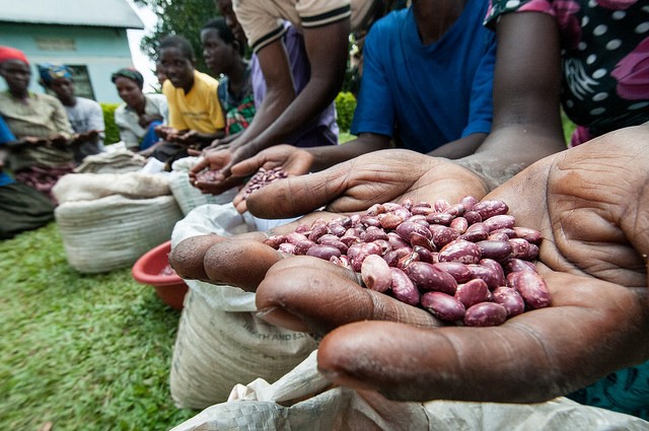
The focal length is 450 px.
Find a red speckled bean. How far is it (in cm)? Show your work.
Position in the image: (431, 278)
Opposite edges: (405, 268), (456, 288)
Span in pixels = sqrt((456 - 405)**2 + (288 - 268)**2) = 55 px
Physical span ~ 1.7 cm
Distance from the camera = focal length * physical span / span in pixels = 450 * 1.7 / 55 = 13.9 cm
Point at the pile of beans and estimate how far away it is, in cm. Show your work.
Position in the image: (434, 257)
Opposite edges: (268, 238), (544, 281)
Span in pixels = sqrt((544 - 268)**2 + (281 - 238)**2) = 279 px
Physical span ~ 9.4 cm
Distance from the camera = focal length * physical span / span in pixels = 450 * 9.4 / 279 = 15.2 cm
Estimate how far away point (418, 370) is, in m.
0.095
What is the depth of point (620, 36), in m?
0.190
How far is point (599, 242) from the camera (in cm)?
13.0
